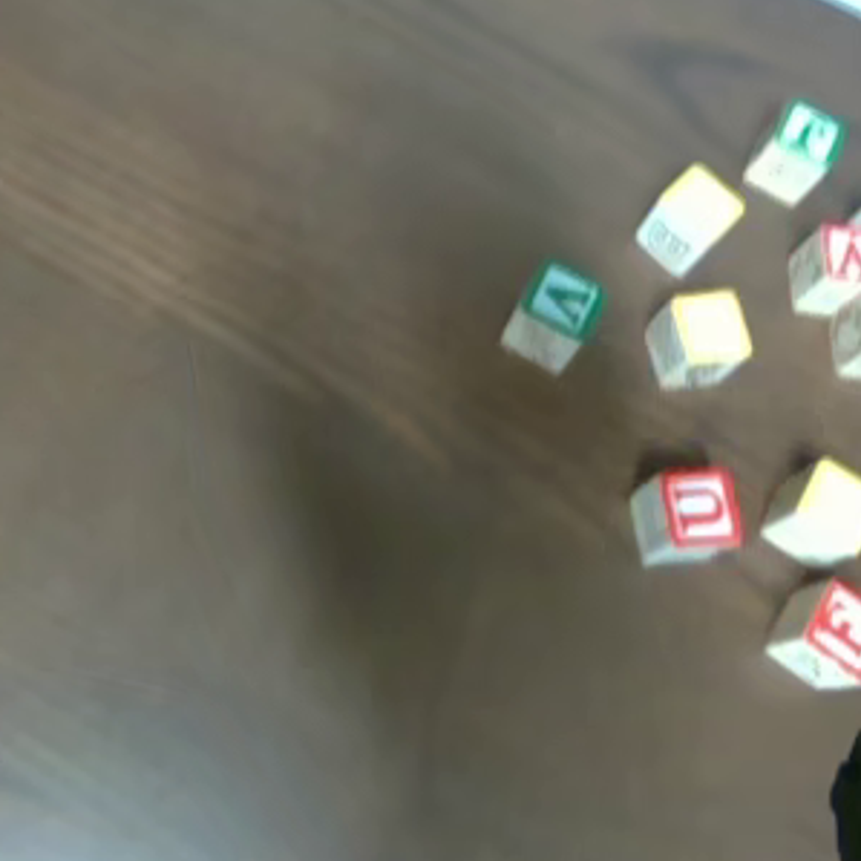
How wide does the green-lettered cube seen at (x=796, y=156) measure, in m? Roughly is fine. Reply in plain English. To fit around the green-lettered cube seen at (x=796, y=156), the fingers should spread 0.03 metres.
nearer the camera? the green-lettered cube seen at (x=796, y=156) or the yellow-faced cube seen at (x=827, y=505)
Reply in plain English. From the camera's viewpoint, the closer of the green-lettered cube seen at (x=796, y=156) and the yellow-faced cube seen at (x=827, y=505) is the yellow-faced cube.
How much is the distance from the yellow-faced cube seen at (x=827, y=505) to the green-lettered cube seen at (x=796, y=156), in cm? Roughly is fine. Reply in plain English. The segment joining the yellow-faced cube seen at (x=827, y=505) and the green-lettered cube seen at (x=796, y=156) has a length of 17 centimetres.
